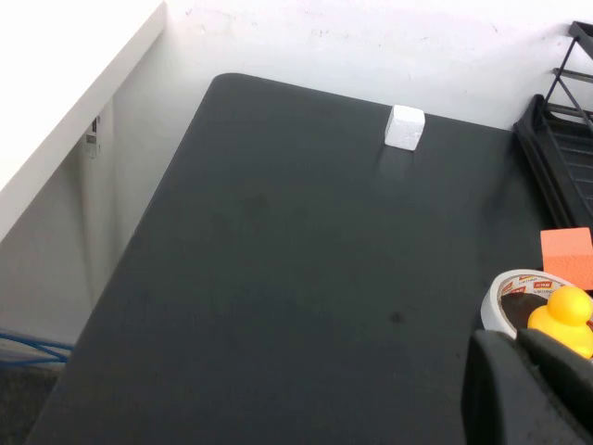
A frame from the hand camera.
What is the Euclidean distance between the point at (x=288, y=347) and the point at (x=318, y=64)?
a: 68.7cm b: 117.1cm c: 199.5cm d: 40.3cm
d
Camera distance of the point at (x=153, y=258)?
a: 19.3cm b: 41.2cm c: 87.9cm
b
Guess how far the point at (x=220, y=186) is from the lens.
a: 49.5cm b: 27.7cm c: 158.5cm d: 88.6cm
a
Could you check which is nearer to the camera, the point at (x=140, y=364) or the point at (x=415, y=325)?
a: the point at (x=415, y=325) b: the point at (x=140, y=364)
b
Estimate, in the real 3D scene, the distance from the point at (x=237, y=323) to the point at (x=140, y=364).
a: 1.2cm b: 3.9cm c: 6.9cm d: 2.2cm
c
